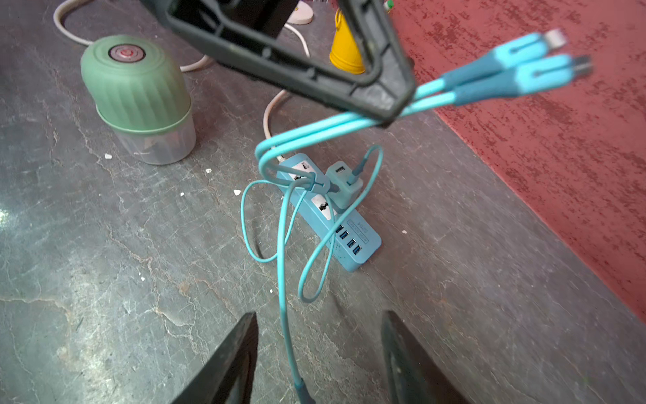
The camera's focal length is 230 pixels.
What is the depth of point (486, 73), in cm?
7.1
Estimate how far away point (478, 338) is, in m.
0.277
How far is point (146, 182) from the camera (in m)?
0.275
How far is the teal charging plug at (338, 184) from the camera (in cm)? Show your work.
Real size ≈ 4.4 cm
Edges: (326, 171), (354, 200)
Size in pixels = √((354 − 326)² + (200 − 171)²) = 40 px
Depth = focal length × real size ÷ size in pixels = 230 × 4.4 ÷ 40 = 25.3 cm
